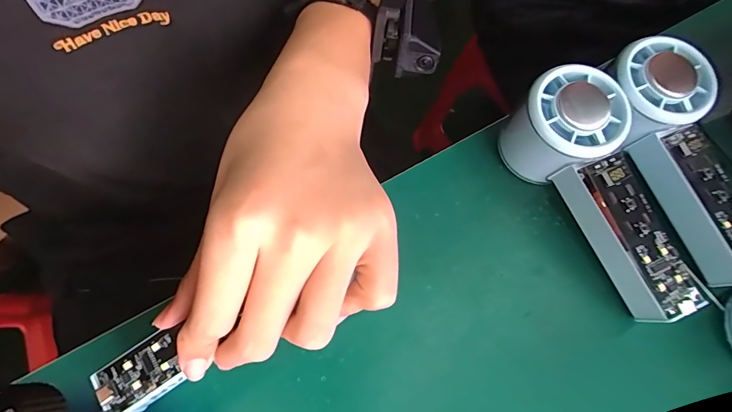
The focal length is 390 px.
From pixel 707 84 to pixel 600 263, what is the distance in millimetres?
123

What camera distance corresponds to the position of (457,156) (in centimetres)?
28.3

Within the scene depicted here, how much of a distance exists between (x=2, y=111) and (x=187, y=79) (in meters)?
0.104

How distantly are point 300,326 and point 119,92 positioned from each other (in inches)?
8.06

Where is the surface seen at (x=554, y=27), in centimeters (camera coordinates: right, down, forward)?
(24.6, -23.4, 51.6)

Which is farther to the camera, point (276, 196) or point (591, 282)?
point (591, 282)

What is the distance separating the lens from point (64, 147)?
257 millimetres

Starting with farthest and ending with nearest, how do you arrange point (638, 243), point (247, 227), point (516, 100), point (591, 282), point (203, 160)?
point (516, 100) > point (203, 160) > point (591, 282) > point (638, 243) > point (247, 227)

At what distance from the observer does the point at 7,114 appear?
0.757ft

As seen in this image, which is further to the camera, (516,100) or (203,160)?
(516,100)

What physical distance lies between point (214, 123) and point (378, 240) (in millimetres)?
200

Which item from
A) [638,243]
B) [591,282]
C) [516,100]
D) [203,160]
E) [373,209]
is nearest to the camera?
[373,209]

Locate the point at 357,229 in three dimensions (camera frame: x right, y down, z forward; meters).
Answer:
(-0.004, 0.010, 0.172)

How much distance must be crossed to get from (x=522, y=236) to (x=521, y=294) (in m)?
0.037

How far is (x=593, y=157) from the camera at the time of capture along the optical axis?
0.222 metres

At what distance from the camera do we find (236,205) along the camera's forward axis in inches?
6.11

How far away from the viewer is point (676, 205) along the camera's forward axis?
24.1 centimetres

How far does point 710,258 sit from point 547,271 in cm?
9.1

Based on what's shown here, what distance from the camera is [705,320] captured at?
239 mm

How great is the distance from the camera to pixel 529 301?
24.8cm

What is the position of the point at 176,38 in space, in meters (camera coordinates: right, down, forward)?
(-0.123, -0.109, 0.257)

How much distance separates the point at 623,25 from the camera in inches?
18.18

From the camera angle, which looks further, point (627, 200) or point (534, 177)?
point (534, 177)
